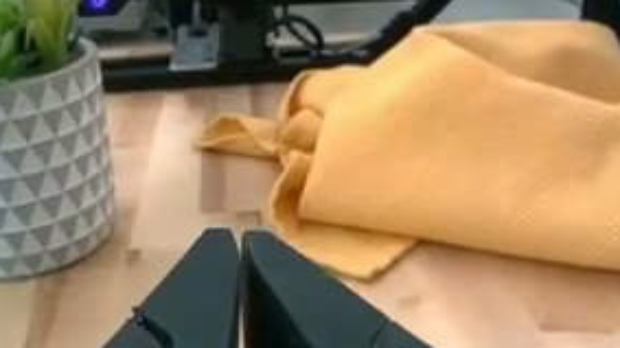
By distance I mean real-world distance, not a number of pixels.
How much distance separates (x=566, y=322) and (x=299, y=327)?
313 mm

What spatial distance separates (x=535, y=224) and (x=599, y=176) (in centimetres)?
4.2

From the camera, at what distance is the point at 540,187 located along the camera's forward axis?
1.346 ft

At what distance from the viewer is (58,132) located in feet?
1.322

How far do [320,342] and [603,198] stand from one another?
36.0cm

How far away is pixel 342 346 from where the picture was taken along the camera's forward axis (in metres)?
0.072

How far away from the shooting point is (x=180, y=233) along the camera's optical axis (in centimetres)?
42.4

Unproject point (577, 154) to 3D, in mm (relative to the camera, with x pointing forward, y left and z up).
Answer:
(410, -138, 11)

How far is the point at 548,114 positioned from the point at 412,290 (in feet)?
0.416

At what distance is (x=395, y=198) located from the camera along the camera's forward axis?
418 mm

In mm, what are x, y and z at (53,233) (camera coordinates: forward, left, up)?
(406, 152, -36)

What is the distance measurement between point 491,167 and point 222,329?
0.361m

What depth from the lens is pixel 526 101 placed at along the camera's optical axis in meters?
0.422

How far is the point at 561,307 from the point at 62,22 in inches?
12.22

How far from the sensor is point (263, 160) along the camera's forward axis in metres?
0.515

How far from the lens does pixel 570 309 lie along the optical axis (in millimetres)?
371

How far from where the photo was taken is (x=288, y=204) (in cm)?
44.4

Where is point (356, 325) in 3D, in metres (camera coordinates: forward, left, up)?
(0.076, -0.004, -0.015)
